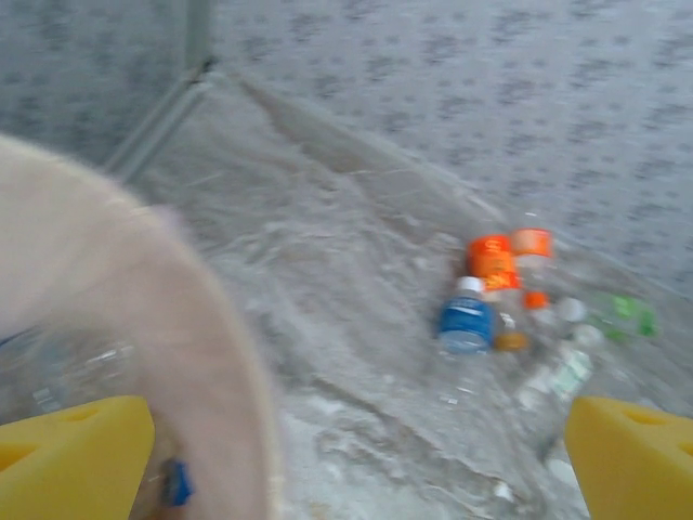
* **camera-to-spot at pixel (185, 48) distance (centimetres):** 60.9
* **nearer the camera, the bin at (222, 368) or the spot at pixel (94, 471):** spot at pixel (94, 471)
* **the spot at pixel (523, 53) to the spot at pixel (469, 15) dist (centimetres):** 8.2
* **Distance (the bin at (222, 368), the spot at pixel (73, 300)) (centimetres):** 10.6
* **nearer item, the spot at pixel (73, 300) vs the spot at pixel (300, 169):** spot at pixel (73, 300)
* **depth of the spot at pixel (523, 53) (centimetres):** 52.0
